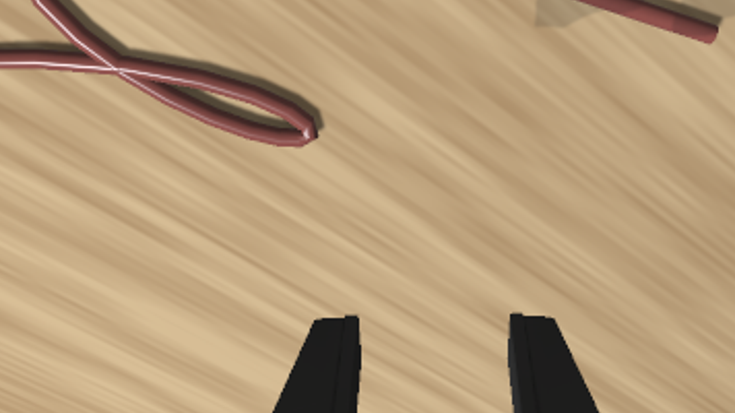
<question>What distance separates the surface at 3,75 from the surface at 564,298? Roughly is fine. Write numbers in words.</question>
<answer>Eighteen centimetres</answer>
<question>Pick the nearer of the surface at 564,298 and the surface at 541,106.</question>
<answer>The surface at 541,106</answer>
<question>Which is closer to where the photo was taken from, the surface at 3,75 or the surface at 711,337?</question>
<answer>The surface at 3,75</answer>
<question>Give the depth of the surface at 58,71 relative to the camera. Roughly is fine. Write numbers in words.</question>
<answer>Twenty-two centimetres</answer>
